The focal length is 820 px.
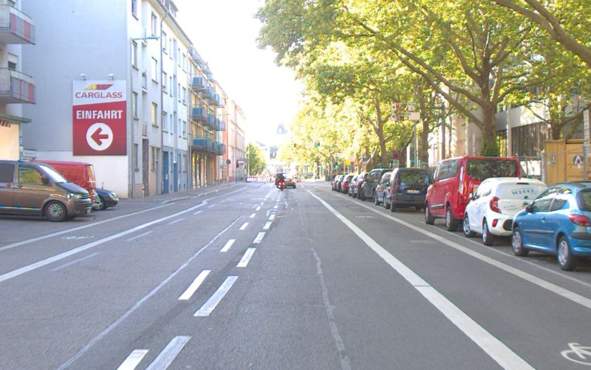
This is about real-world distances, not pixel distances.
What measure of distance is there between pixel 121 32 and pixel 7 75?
945cm

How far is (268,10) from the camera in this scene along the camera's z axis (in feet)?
135

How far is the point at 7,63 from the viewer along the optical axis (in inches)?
1498

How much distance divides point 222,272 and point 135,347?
203 inches

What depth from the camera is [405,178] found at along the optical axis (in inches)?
1338

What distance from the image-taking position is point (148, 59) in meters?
53.1

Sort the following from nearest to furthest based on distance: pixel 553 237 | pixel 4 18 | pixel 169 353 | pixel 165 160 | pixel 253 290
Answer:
pixel 169 353, pixel 253 290, pixel 553 237, pixel 4 18, pixel 165 160

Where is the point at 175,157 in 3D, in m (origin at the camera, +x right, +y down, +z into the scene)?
(-9.81, -2.11, 67.04)

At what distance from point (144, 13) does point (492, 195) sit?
38830mm

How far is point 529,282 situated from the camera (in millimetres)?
11368

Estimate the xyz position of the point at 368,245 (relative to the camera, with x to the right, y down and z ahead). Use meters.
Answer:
(1.44, 1.14, 16.24)

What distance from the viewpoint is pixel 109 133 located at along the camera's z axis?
46229 millimetres

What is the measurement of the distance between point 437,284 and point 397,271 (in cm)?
131

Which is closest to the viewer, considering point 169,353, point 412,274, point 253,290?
point 169,353

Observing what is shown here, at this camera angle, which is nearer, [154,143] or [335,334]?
[335,334]

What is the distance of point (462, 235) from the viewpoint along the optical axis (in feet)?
62.8

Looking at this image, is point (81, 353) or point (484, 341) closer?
point (81, 353)

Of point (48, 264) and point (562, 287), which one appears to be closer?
point (562, 287)

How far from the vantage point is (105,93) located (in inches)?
1820

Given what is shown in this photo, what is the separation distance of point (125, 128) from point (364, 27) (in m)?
15.0

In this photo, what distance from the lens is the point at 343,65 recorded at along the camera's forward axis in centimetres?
5137

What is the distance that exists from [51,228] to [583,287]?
1518 cm

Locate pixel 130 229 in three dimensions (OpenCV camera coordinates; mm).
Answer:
(-4181, 1069, 20940)
